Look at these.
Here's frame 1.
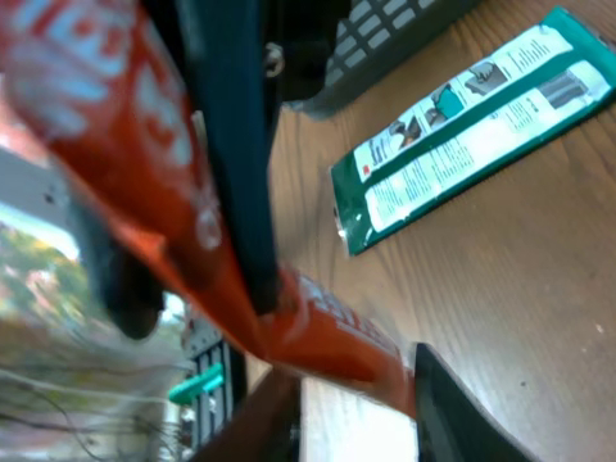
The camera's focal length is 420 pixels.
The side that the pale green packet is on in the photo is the right.
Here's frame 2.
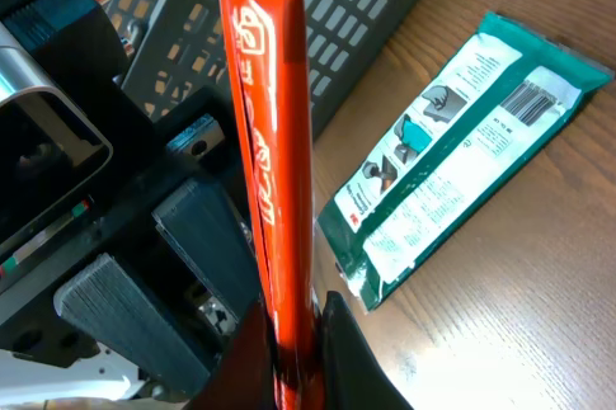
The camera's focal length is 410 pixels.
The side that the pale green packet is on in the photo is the right.
